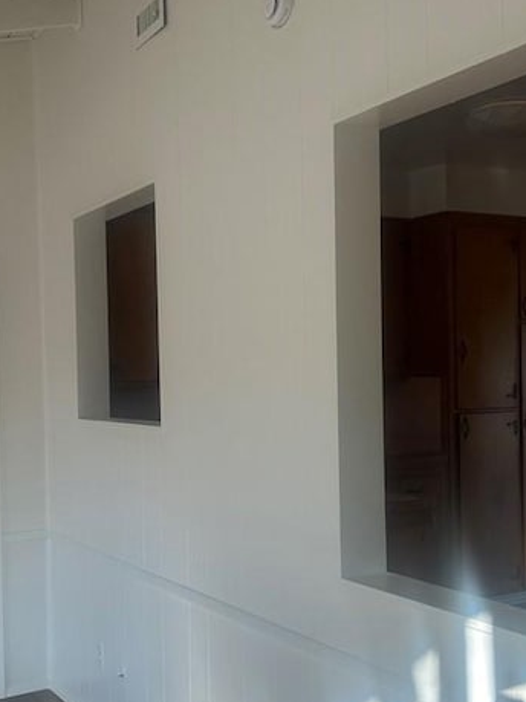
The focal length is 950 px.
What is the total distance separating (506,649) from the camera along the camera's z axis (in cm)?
202

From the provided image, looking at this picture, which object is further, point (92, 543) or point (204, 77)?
point (92, 543)

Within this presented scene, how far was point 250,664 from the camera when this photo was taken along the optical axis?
9.81 ft

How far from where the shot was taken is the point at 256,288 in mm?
2966

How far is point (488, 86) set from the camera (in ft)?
7.33

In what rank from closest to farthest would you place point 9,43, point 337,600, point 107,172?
1. point 337,600
2. point 107,172
3. point 9,43

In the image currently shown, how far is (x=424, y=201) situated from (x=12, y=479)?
2.74 m

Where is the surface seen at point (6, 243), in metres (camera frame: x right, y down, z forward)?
(-1.28, -0.53, 4.87)

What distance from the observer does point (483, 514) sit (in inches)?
205

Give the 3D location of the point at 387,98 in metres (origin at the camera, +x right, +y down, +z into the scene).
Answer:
(0.31, -0.61, 2.35)

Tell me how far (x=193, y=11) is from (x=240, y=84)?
0.50 m

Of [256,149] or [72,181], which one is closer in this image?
[256,149]

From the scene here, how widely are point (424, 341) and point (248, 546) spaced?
258 cm

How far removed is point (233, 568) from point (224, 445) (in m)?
0.40

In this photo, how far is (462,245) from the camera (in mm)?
5257

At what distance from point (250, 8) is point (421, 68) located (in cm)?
96

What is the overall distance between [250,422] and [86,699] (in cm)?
211

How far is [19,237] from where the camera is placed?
490cm

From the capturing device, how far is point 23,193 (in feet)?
16.1

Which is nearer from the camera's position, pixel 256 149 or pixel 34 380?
pixel 256 149

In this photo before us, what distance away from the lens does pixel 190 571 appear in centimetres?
338

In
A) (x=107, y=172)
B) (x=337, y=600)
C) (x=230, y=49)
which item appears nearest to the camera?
(x=337, y=600)

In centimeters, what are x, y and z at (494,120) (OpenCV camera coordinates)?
(98, -97, 404)
